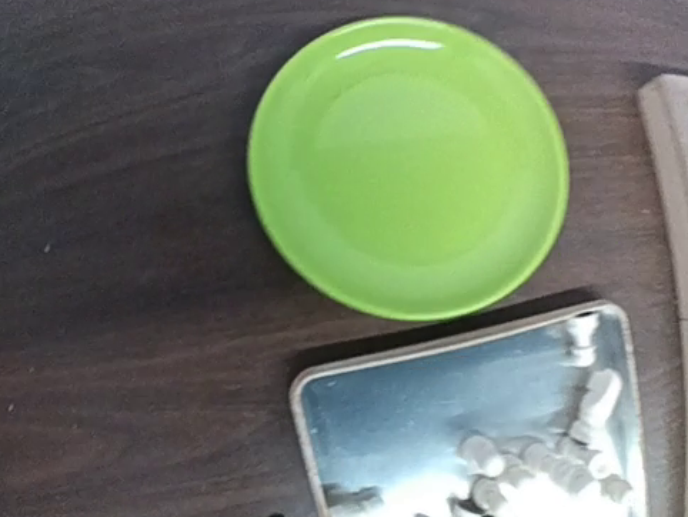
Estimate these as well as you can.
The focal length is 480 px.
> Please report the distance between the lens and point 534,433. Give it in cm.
Roughly 21.5 cm.
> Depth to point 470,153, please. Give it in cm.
22.9 cm or so.
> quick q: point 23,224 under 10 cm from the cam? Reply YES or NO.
NO.
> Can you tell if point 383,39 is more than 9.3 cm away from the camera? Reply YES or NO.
YES.
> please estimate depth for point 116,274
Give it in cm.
The depth is 21.7 cm.
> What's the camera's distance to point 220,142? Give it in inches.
Around 9.0 in.
